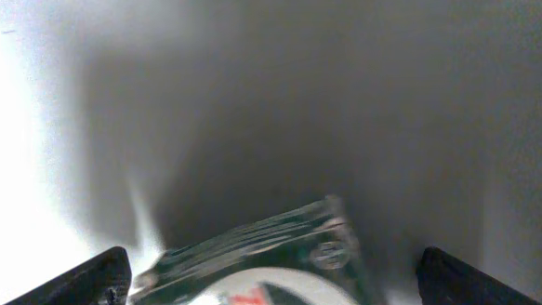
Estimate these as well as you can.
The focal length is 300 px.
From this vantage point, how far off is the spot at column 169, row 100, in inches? 4.0 inches.
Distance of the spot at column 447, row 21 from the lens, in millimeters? 91 millimeters.
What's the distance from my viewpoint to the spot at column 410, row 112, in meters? 0.095 meters.
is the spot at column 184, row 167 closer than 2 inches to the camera No.
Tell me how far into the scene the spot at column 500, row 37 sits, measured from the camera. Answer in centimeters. 9.1 centimeters.
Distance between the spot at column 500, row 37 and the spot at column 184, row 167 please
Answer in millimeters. 107 millimeters.
